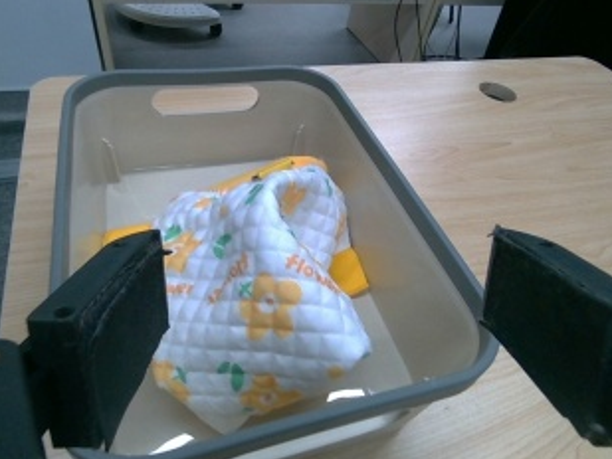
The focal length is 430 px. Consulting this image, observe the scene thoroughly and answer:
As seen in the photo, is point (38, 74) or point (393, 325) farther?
point (38, 74)

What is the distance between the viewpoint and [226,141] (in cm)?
36.1

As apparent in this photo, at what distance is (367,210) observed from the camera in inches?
11.75

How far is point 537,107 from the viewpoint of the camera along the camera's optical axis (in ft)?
1.825

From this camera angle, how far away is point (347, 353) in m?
0.183

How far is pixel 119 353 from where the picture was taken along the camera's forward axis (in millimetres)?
73

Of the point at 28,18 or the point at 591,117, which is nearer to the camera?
the point at 591,117

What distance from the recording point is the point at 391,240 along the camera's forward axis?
0.276m

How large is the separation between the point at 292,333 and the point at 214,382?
1.80 inches

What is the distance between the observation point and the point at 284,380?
0.192 meters

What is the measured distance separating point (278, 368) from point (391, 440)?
0.099m

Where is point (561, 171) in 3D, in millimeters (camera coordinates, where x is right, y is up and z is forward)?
(266, 61, 463)

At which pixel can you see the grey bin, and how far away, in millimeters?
(424, 238), 245 millimeters

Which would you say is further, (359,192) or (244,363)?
(359,192)

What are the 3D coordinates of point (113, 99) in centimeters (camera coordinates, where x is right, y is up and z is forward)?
(-14.0, 9.5, 30.3)

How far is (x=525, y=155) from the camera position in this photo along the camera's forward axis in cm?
47.2

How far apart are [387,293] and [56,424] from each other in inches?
9.42

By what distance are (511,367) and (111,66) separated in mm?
1378

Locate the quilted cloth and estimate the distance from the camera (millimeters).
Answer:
(258, 289), 189 millimeters
